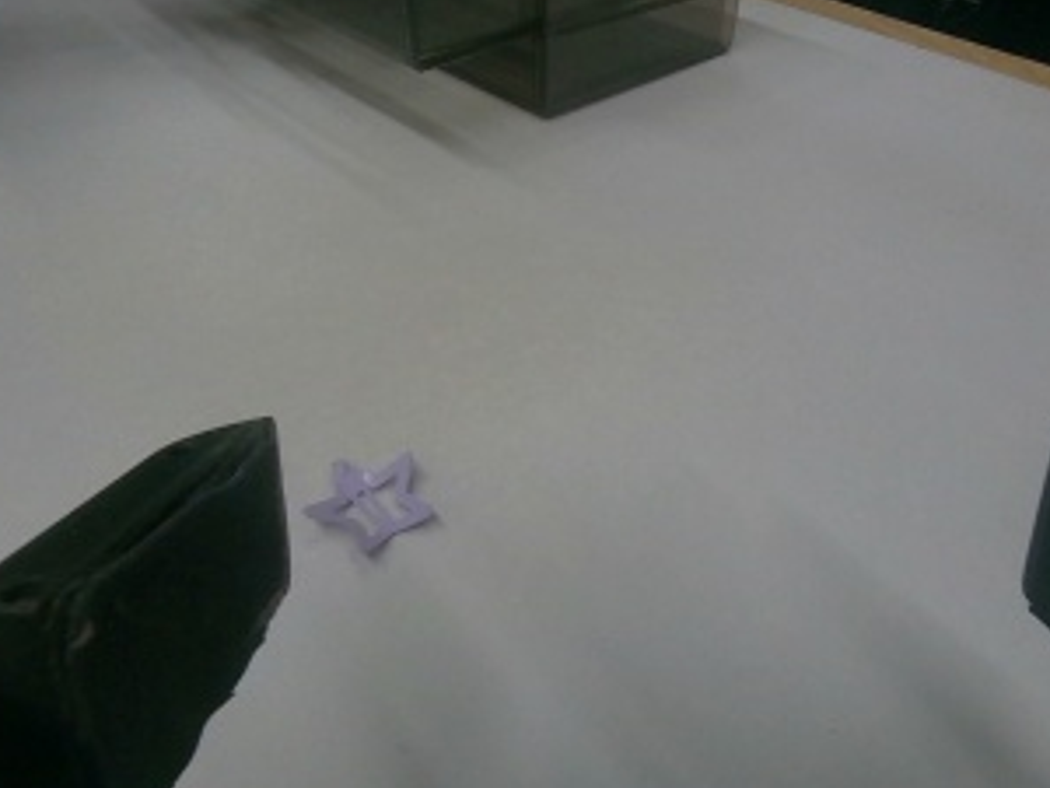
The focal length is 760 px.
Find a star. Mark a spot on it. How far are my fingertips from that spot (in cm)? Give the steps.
Where the fingertips would meet: pixel (636, 450), depth ~ 11.2 cm
Star: pixel (351, 509), depth ~ 17.8 cm
Forward = object depth - fingertip depth = 17.8 - 11.2 = 6.6 cm
Right of the fingertips ~ -6.1 cm
Down from the fingertips ~ 1.8 cm
Total distance = sqrt(forward**2 + right**2 + down**2) = sqrt(6.6**2 + (-6.1)**2 + 1.8**2) = 9.2 cm
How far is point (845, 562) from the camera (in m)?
0.171
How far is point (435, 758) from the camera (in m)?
0.138
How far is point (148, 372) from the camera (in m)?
0.210
